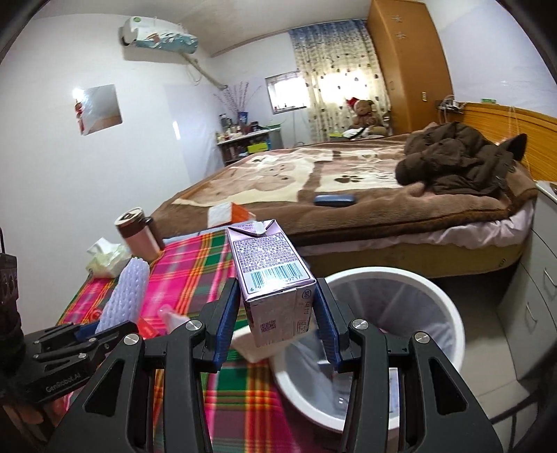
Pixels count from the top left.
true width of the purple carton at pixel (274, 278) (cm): 4
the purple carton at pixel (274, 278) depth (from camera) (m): 0.10
